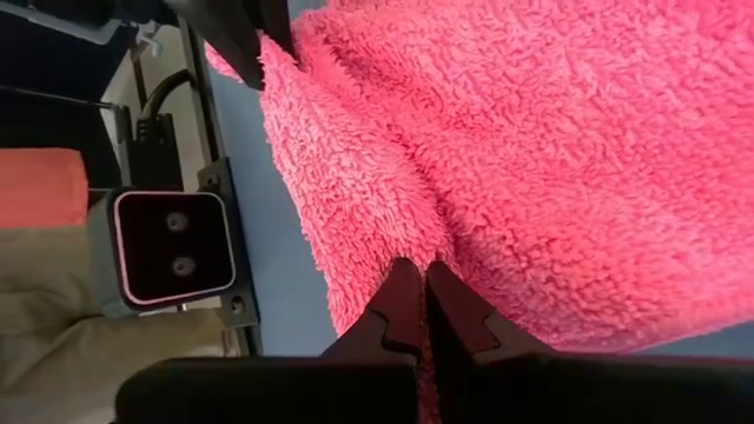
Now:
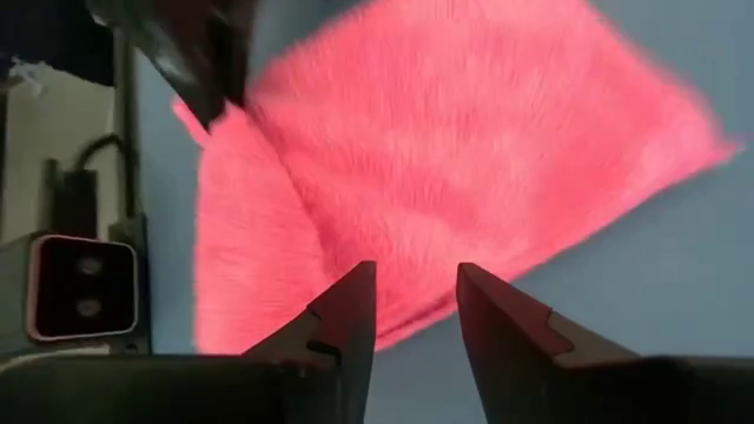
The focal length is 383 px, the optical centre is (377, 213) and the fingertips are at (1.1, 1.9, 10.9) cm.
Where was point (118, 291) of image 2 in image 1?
[210, 245]
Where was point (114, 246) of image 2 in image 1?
[200, 197]
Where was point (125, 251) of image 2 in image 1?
[212, 201]
